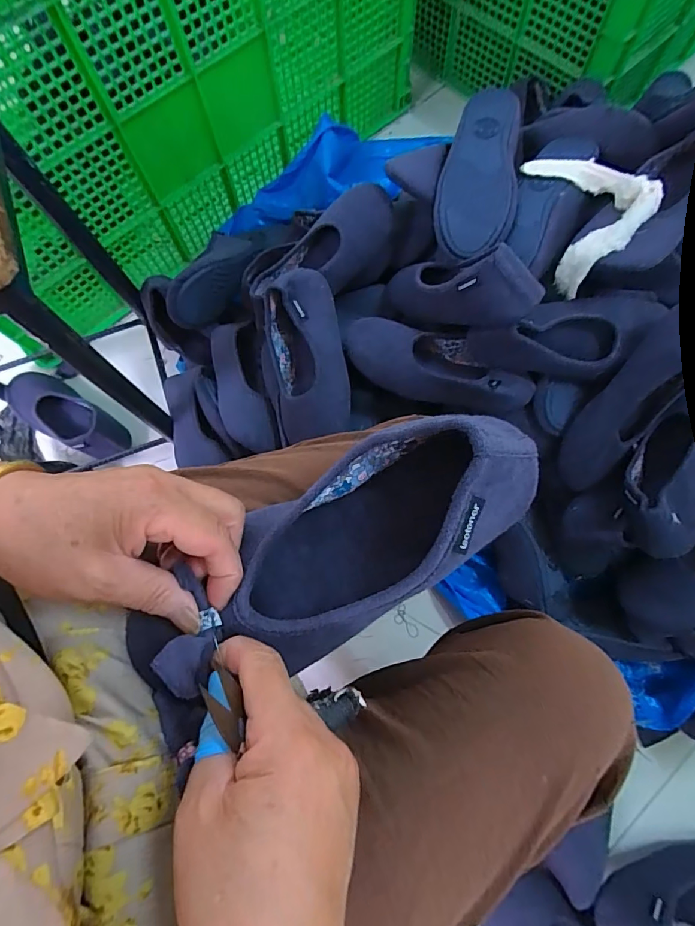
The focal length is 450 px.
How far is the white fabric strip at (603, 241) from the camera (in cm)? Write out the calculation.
Edges: (660, 180), (559, 294)
Real span across the line of sight: about 19.0 cm
Apparent span = sqrt((660 - 559)^2 + (294 - 180)^2) = 152 px
Depth = focal length * real span / apparent span = 450 * 19.0 / 152 = 56.2 cm
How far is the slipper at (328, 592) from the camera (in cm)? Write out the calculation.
Edges: (161, 728), (531, 438)
Real span across the line of sight: about 25.5 cm
Apparent span = sqrt((531 - 161)^2 + (728 - 438)^2) = 470 px
Depth = focal length * real span / apparent span = 450 * 25.5 / 470 = 24.4 cm
